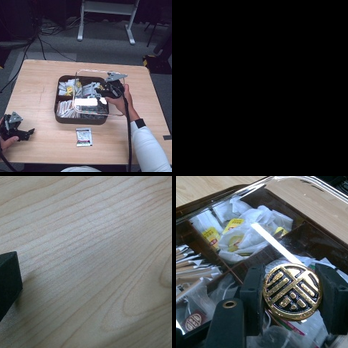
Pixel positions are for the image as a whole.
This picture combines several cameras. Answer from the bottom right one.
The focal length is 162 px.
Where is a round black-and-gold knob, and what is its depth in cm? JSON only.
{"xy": [291, 291], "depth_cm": 8.8}
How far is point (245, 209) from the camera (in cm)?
26.5
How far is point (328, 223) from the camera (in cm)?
31.9
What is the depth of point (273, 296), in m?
0.088
